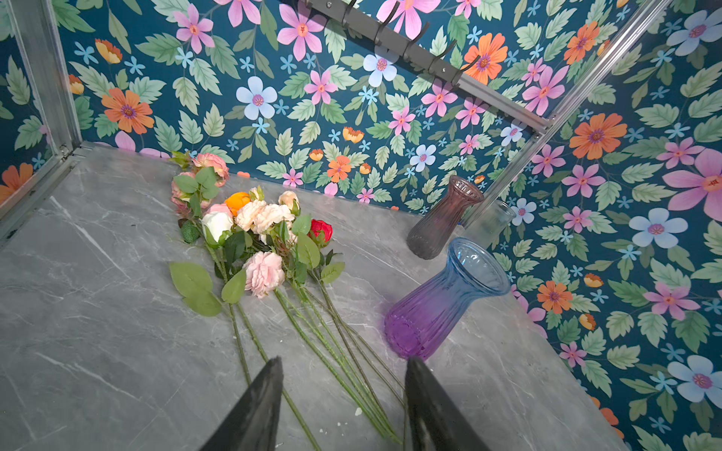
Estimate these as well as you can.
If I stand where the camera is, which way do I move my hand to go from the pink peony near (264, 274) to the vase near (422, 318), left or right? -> Right.
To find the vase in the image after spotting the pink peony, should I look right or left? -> Right.
